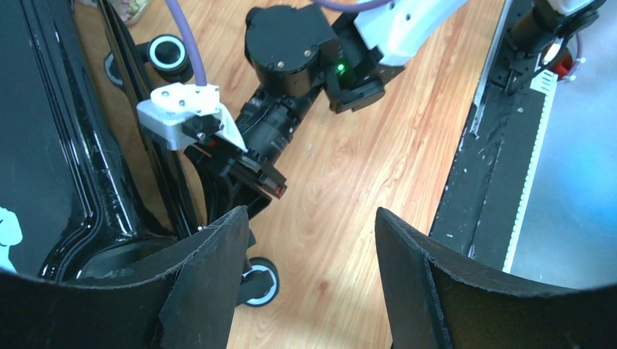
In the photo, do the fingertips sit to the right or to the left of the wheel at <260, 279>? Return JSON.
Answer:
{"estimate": "right"}
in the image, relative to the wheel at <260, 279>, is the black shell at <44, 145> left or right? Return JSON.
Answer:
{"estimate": "left"}
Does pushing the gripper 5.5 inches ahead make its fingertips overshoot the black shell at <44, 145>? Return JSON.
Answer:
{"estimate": true}
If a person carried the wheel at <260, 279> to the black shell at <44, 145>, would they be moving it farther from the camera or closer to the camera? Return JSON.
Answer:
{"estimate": "closer"}
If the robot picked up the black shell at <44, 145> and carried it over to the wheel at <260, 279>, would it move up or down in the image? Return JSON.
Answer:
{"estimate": "down"}
